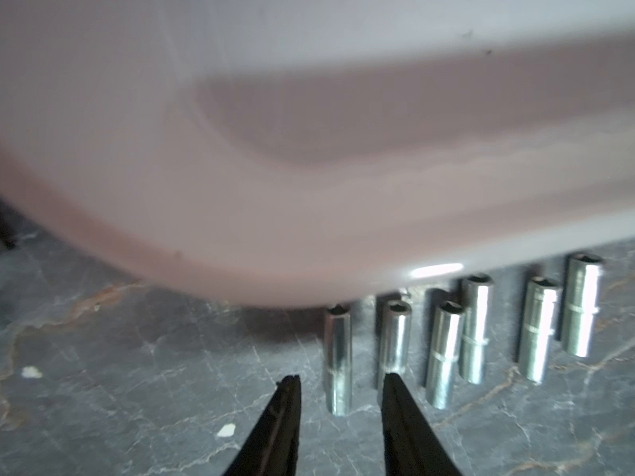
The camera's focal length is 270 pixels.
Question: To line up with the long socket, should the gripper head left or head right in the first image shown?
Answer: Right.

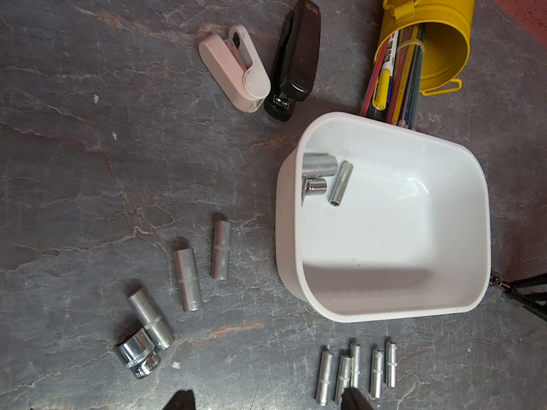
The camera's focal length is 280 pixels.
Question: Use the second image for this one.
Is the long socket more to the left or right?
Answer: Left.

